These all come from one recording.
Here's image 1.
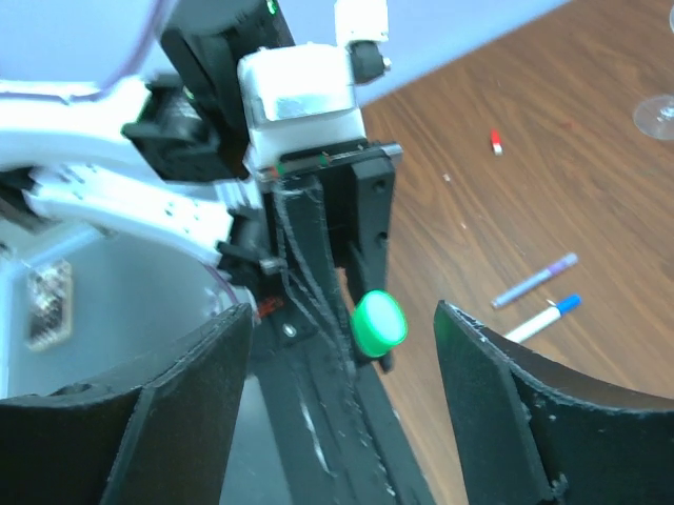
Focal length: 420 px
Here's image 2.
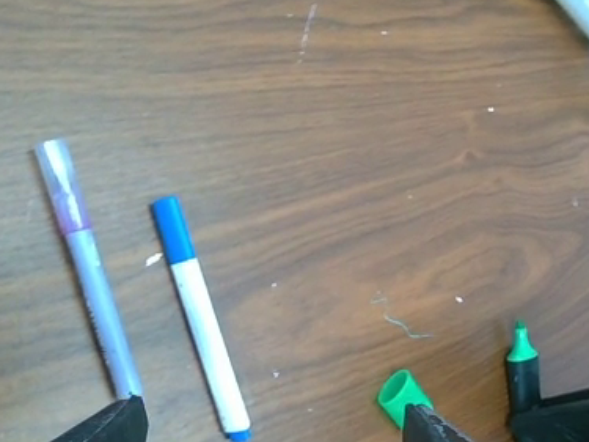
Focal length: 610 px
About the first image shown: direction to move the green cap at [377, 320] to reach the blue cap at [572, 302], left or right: right
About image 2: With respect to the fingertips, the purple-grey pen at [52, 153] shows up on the left side of the frame.
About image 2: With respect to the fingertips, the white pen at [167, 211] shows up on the left side of the frame.
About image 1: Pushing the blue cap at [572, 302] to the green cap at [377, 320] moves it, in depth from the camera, closer
